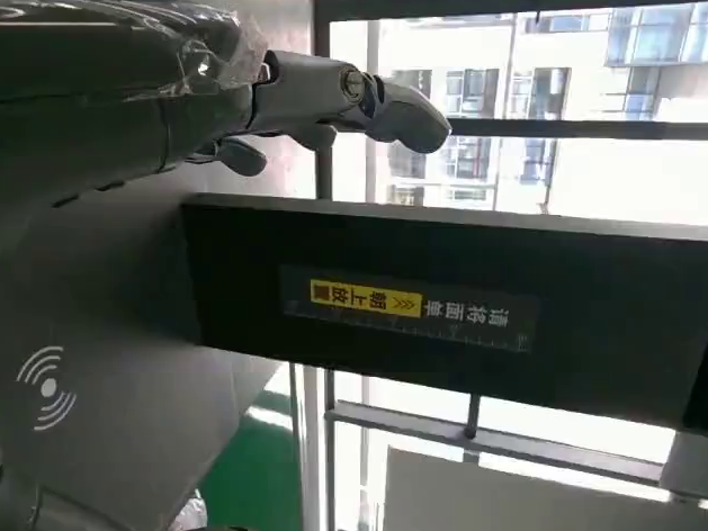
From where the picture was taken, pixel (593, 248) is about 13.1 inches away.
The depth gap between pixel (70, 260) and the farther pixel (586, 305) is 2.0 inches.
The Euclidean distance from pixel (593, 248) to pixel (586, 305) measures 1.7 inches.
The camera is separated from pixel (106, 231) by 12.9 inches.
Looking through the camera, pixel (368, 300) is about 15.2 inches away.
The range from the camera to pixel (338, 264) is 15.1 inches.
